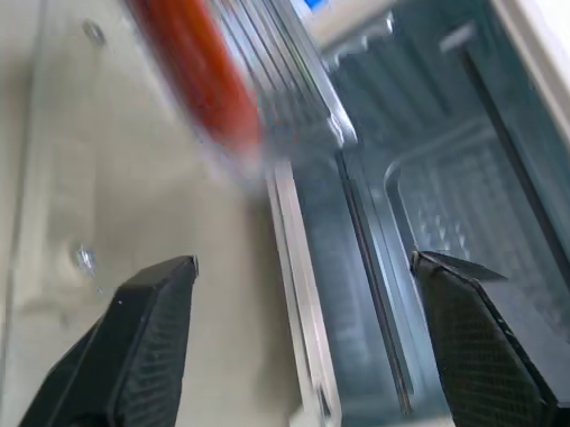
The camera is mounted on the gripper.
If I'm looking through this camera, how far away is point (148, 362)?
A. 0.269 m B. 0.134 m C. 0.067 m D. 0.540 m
C. 0.067 m
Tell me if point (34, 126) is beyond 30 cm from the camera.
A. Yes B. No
B. No
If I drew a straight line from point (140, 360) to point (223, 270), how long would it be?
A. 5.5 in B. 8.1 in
B. 8.1 in
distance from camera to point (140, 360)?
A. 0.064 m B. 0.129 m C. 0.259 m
A. 0.064 m
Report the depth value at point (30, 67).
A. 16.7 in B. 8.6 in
B. 8.6 in
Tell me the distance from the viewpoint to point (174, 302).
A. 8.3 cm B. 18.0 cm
A. 8.3 cm
